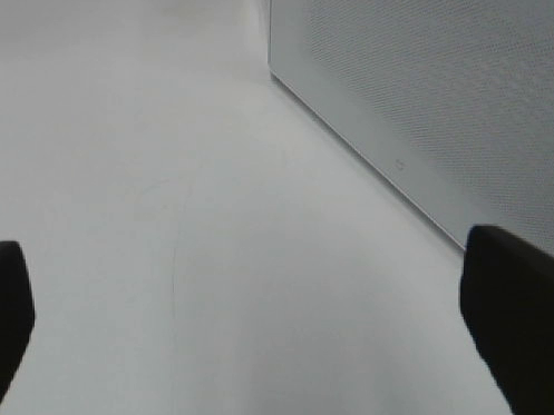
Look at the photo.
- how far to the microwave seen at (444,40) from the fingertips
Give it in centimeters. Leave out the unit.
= 26.9
